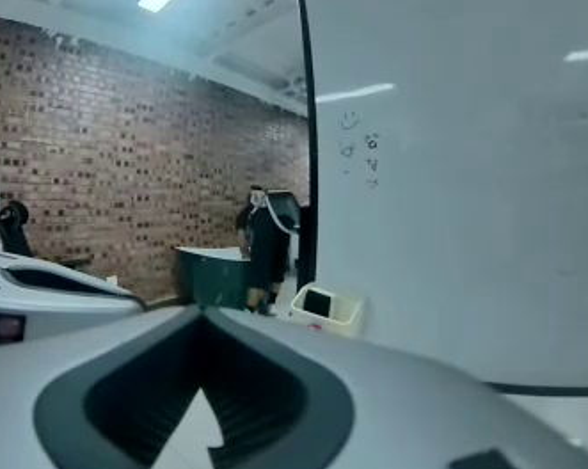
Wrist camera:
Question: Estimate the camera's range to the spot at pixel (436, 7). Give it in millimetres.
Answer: 410 mm

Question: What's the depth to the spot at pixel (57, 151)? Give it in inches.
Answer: 54.8 in

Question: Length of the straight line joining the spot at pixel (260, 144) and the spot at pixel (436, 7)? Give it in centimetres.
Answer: 314.1 cm

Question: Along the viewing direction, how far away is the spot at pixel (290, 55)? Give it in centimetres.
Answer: 298.0 cm

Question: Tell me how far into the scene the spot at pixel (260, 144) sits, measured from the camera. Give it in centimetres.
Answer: 337.3 cm

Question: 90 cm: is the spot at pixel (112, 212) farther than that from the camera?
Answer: yes

